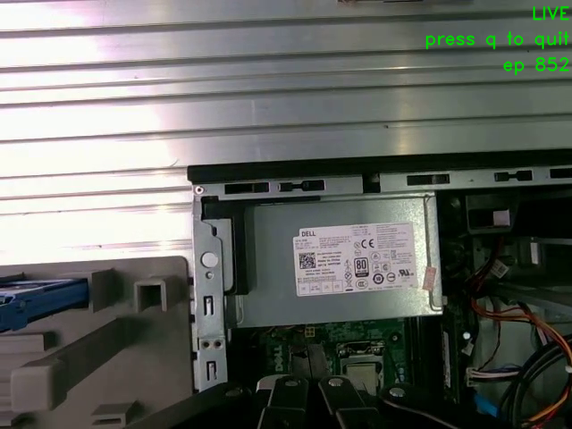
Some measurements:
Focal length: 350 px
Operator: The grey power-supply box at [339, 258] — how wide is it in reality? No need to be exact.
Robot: 78 mm
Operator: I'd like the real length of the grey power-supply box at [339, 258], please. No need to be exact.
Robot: 117 mm
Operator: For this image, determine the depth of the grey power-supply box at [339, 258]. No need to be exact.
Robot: 223 mm
